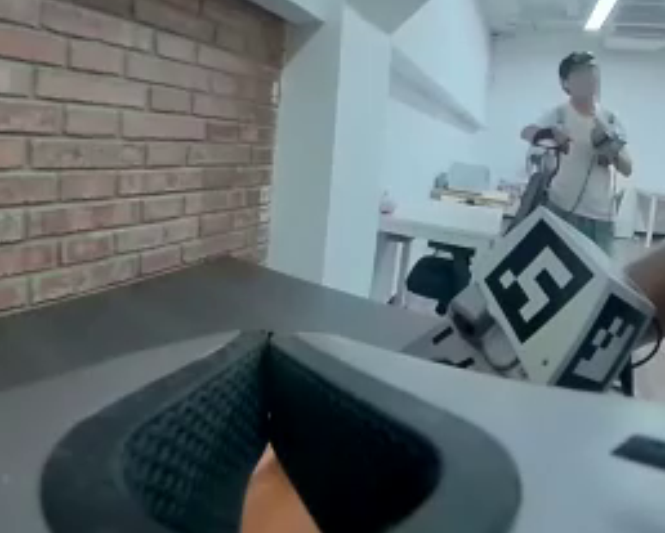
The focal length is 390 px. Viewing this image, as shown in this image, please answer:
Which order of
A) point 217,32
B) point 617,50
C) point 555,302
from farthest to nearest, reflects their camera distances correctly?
point 617,50
point 217,32
point 555,302

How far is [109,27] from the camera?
1.769 ft

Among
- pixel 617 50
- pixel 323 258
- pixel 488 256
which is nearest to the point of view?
pixel 488 256

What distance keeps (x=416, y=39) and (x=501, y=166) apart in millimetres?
4104

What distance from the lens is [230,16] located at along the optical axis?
803mm

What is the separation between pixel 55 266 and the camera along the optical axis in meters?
0.602

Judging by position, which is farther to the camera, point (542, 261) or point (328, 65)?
point (328, 65)

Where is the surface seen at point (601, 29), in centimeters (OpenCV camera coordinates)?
(391.6, -295.7, 431.7)

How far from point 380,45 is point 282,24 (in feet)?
1.264

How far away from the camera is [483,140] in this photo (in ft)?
17.426

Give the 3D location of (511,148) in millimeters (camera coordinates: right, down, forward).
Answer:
(2576, -1545, 5212)

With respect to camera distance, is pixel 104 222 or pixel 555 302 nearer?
pixel 555 302

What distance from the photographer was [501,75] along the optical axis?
4994mm

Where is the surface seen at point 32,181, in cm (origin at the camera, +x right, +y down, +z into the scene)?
(-49.0, -11.2, 51.7)

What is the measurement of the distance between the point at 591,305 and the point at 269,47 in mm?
1060

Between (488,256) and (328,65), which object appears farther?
(328,65)

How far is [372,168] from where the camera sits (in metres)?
1.335

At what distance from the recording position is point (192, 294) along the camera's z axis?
0.777 m

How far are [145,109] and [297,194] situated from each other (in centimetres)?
54.3

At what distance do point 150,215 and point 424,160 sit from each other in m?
2.665

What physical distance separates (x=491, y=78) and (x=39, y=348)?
5980 mm

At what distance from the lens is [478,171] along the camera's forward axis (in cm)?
328.1

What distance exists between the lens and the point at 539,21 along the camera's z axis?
14.911 feet
